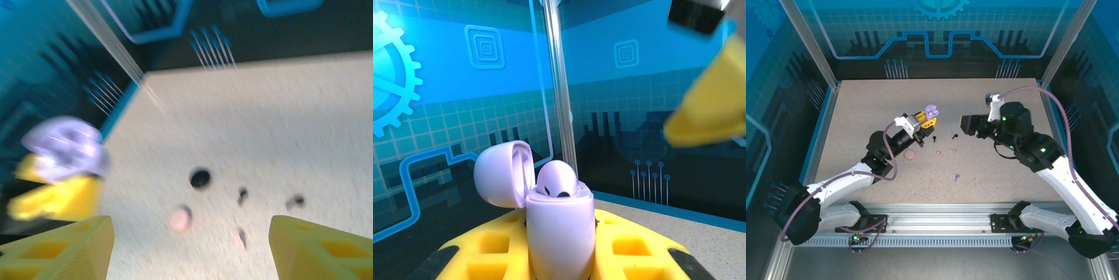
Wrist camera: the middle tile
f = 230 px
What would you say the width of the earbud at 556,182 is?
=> 12 mm
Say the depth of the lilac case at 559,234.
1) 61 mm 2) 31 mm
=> 1)
